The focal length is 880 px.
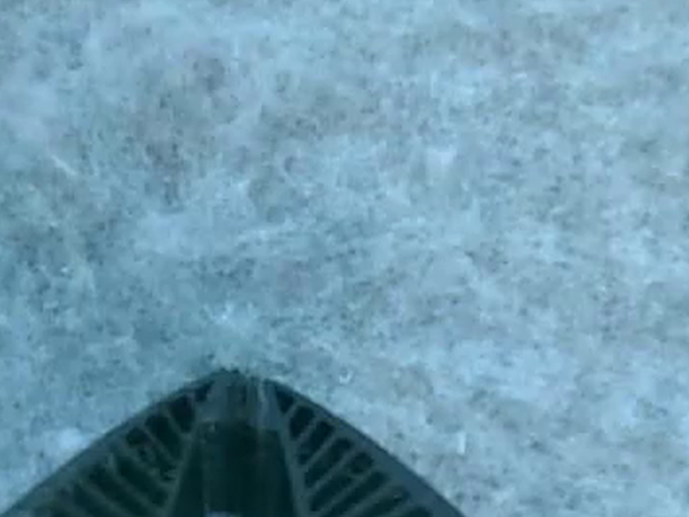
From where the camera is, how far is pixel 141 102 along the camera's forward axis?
0.135 metres

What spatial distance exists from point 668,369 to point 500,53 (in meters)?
0.052

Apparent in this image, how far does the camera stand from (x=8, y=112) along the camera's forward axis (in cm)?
13.6

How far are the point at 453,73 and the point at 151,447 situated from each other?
7.0cm

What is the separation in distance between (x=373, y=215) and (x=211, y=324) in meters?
0.029

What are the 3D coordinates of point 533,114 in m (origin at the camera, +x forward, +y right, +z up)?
(0.133, 0.028, 0.022)

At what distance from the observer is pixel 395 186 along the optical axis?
0.434 feet

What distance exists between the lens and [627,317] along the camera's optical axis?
0.130m

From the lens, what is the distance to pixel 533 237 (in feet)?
0.430

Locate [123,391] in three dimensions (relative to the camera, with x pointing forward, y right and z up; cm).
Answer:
(13.1, -3.3, -2.0)

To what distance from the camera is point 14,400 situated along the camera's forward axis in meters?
0.131

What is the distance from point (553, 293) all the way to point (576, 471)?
2.5cm

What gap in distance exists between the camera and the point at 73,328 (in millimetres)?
132

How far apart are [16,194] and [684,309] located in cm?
10.1

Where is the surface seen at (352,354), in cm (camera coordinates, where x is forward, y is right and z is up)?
(13.0, 0.1, -1.4)

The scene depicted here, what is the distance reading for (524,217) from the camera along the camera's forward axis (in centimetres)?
13.1

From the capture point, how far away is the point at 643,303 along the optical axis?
0.426ft

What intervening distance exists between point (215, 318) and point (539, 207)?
5.1 cm
